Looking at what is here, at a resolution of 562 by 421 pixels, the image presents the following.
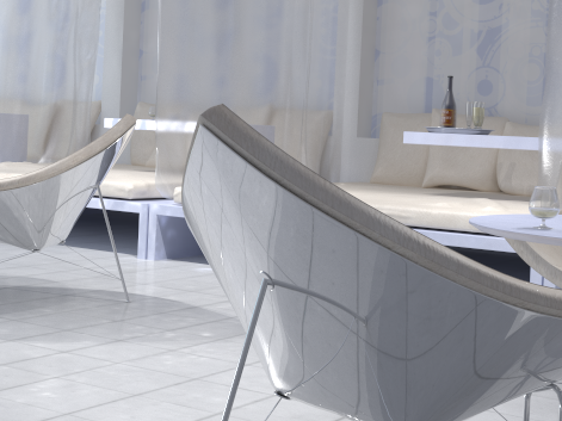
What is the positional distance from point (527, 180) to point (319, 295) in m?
4.79

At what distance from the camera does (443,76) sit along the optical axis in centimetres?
710

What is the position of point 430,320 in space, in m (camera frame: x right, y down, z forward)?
(0.23, 0.17, 1.64)

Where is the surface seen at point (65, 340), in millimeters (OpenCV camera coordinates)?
(-705, 423, 3535)

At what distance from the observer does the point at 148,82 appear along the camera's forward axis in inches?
338

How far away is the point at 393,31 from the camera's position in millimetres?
7306

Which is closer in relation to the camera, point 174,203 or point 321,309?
point 321,309

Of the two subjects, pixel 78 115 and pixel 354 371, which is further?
pixel 78 115

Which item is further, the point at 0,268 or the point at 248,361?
the point at 0,268

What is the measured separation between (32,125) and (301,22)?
231cm

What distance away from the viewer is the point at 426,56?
23.5 ft

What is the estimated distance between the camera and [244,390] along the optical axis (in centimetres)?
296

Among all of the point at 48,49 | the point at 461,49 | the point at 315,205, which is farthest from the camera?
the point at 48,49

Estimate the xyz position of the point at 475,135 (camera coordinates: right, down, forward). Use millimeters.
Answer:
(1015, -392, 5467)

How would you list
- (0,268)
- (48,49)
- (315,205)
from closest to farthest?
(315,205) < (0,268) < (48,49)

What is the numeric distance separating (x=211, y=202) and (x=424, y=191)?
4592 mm

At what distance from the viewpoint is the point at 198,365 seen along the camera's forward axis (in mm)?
3242

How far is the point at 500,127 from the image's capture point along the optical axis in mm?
6628

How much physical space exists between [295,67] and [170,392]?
4082 millimetres

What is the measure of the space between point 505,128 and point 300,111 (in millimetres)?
1310

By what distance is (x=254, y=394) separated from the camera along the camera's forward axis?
9.58ft

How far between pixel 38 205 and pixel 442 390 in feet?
8.49

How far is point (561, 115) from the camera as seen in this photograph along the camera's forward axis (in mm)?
4502
